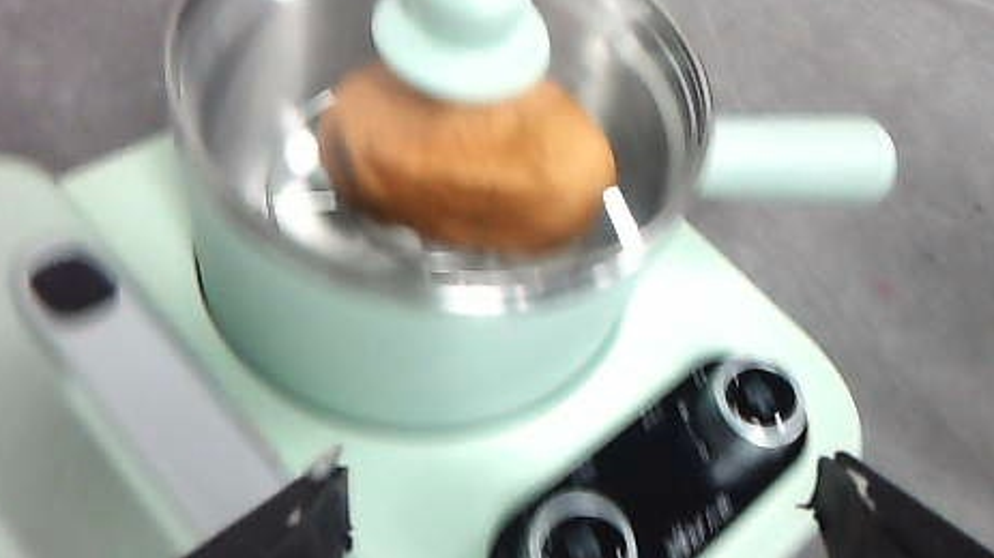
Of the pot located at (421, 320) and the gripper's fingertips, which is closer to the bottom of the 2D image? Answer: the gripper's fingertips
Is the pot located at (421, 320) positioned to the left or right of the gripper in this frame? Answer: left
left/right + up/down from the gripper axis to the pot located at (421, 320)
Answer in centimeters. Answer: left: 4.3 cm, down: 3.3 cm
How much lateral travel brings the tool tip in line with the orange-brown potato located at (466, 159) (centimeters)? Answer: left: 3.6 cm
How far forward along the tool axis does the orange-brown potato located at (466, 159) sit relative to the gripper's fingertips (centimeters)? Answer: about 17.2 cm
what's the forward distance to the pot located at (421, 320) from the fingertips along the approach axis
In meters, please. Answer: about 0.125 m
